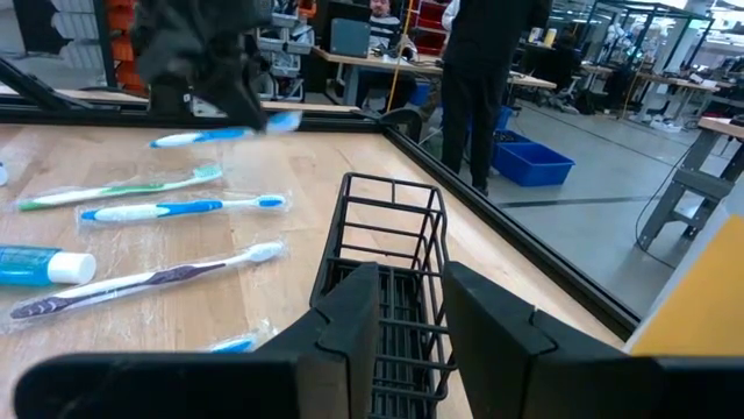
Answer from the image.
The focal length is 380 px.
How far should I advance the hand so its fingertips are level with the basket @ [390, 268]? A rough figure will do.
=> Roughly 199 millimeters
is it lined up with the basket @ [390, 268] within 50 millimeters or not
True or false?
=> False
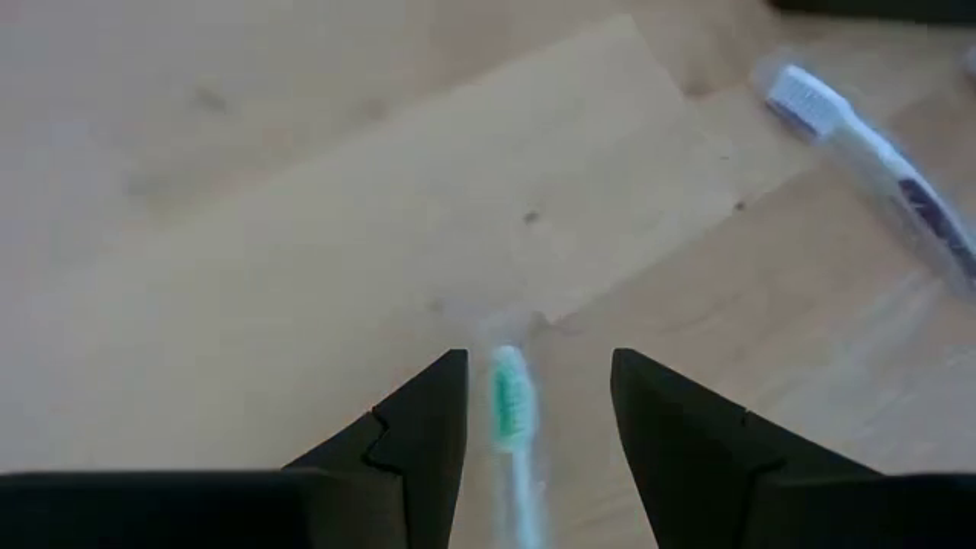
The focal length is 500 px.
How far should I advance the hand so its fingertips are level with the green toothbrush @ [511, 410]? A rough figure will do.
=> Roughly 37 millimeters
